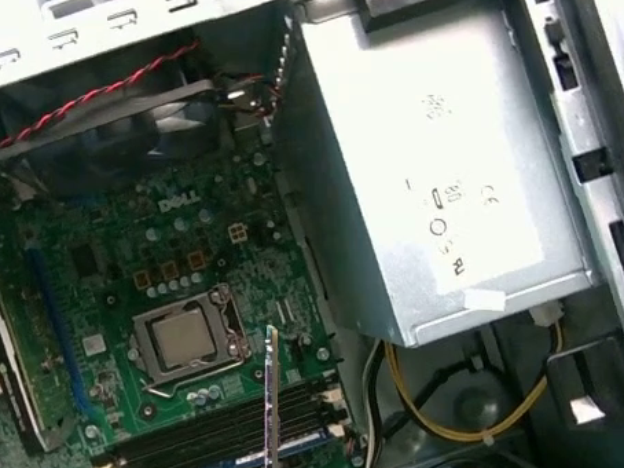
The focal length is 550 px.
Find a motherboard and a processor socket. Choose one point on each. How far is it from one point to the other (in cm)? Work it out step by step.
Motherboard: at (99, 320), depth ≈ 35.0 cm
Processor socket: at (188, 337), depth ≈ 34.5 cm
Gap in the image plane ≈ 5.9 cm
Depth gap = 35.0 − 34.5 = 0.5 cm
Distance = √(gap in the image plane² + depth gap²) = √(5.9² + 0.5²) = 5.9 cm
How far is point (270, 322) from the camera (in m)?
0.352
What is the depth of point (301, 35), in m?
0.209
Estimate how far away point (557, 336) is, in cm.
27.2
